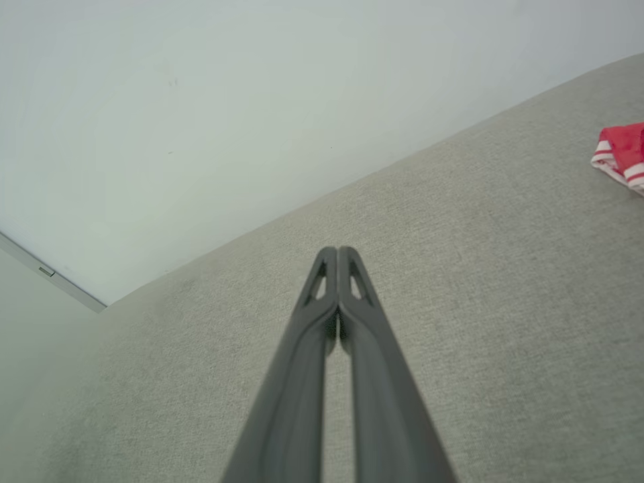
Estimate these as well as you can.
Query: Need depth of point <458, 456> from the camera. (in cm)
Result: 17.0 centimeters.
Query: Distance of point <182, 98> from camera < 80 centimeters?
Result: yep
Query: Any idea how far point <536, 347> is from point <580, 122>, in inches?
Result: They're about 9.7 inches apart.
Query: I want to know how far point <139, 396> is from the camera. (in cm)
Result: Depth: 35.5 centimeters.
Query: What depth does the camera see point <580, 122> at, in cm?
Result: 30.1 centimeters or so.
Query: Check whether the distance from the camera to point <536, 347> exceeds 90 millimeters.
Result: yep
